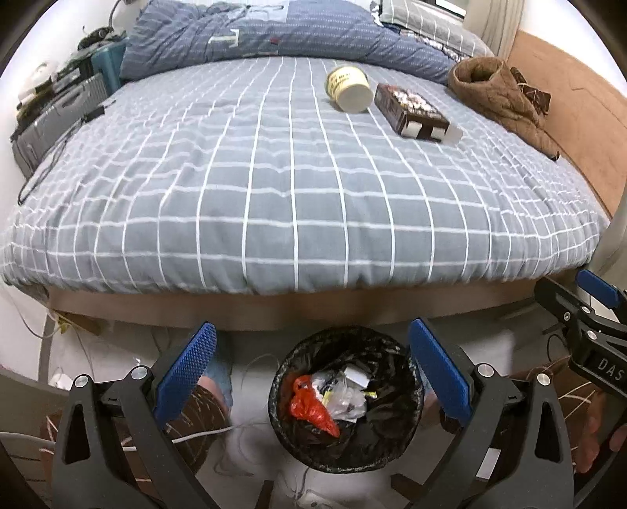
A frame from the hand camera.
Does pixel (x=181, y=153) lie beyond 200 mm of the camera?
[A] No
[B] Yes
[B]

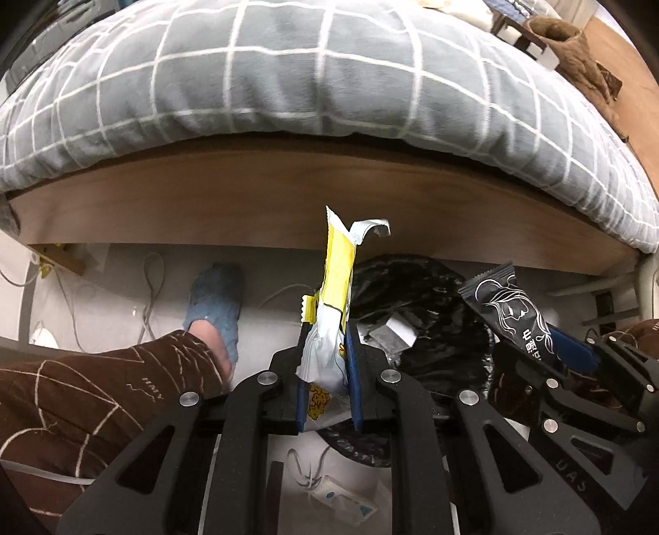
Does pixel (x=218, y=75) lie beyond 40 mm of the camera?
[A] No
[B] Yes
[B]

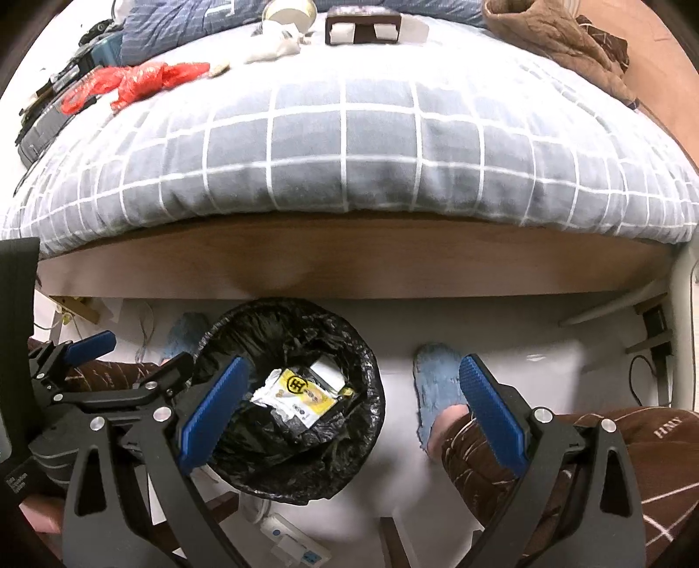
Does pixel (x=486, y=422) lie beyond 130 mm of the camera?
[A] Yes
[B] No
[B]

